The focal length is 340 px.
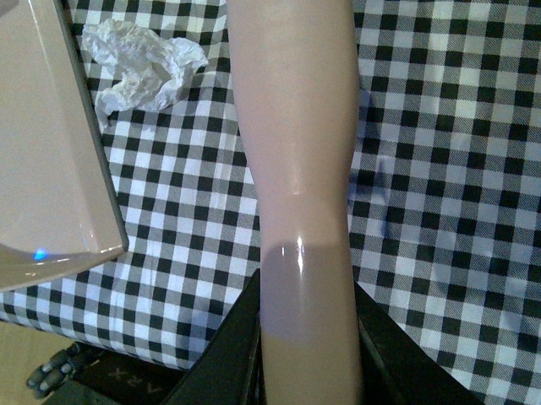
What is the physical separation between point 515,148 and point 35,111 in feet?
1.094

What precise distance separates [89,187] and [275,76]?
0.212 m

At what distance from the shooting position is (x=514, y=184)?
0.646 ft

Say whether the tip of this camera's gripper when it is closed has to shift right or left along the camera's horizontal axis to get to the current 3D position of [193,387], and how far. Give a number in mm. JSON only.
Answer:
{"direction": "left", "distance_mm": 21}

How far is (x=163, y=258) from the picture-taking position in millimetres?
234

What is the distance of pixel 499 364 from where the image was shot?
0.647ft

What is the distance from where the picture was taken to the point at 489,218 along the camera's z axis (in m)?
0.199

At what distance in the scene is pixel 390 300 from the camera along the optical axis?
208 millimetres

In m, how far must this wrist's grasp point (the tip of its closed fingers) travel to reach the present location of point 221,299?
0.139

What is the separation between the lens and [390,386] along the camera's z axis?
63 mm

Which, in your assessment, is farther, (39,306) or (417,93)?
(39,306)

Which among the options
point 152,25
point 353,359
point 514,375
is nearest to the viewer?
point 353,359

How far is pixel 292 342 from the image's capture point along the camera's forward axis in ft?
0.229

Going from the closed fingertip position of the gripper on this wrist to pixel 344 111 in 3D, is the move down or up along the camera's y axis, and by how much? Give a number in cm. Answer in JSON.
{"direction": "up", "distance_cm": 4.6}

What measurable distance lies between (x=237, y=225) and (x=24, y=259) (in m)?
0.170

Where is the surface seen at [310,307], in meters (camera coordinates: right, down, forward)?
(0.009, 0.021, 0.071)

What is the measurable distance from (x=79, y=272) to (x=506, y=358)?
0.289 metres

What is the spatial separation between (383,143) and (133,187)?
0.568 feet

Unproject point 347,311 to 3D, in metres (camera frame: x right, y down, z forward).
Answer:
(0.017, 0.023, 0.073)

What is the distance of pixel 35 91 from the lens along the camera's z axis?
0.258 m

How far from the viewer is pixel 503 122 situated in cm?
19.8

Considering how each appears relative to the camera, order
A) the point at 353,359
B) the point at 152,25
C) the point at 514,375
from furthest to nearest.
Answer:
the point at 152,25
the point at 514,375
the point at 353,359

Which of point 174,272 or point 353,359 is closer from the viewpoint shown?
point 353,359

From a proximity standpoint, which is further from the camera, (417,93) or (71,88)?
(71,88)

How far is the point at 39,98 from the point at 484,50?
0.313 meters

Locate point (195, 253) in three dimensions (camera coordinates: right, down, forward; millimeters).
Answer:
(-51, 32, 230)

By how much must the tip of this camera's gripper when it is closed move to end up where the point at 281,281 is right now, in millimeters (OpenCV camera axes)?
(-5, -6, -26)
